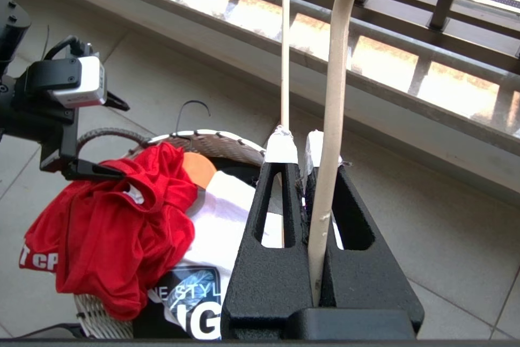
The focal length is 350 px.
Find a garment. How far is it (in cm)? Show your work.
Location: (110, 241)
Edge pixels: (68, 292), (177, 149)
Size in the image = √((177 - 68)² + (292 - 149)²) = 180 px
True size ≈ 21.6 cm
Depth = focal length · true size / size in the image = 350 · 21.6 / 180 = 42.0 cm
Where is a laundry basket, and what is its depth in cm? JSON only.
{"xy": [224, 147], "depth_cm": 53.4}
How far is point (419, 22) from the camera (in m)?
0.519
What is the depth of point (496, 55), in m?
0.485
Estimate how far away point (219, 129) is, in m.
0.918
